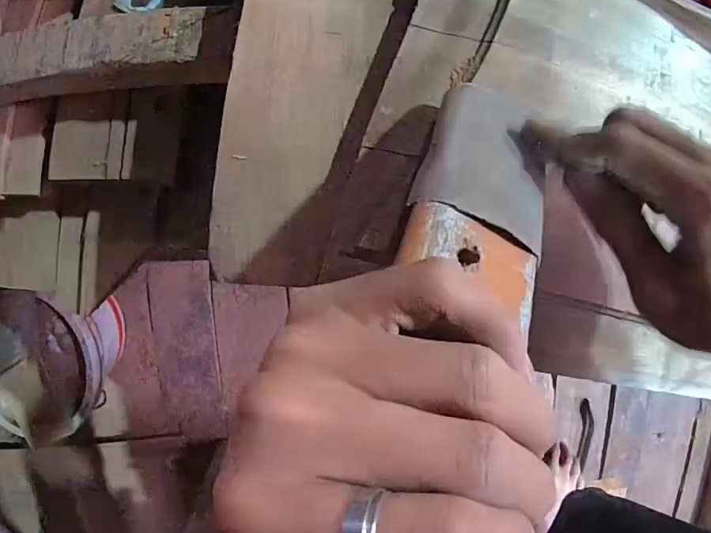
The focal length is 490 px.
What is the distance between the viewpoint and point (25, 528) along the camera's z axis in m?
0.98

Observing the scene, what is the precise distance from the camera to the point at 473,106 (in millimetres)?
219

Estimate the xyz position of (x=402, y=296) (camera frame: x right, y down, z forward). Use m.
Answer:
(0.012, 0.008, 0.130)

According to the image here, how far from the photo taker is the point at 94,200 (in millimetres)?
408

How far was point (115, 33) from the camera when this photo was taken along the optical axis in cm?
28.9

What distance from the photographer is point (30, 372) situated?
640 mm

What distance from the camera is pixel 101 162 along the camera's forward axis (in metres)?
0.36

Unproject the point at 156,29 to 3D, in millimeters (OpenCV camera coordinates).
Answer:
(-140, -166, 291)

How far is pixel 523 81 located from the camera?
0.25 meters

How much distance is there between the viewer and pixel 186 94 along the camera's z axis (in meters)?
0.41

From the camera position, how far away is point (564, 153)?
0.619 feet

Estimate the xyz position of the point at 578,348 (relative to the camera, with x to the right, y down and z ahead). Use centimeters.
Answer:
(13.6, 4.9, 27.2)
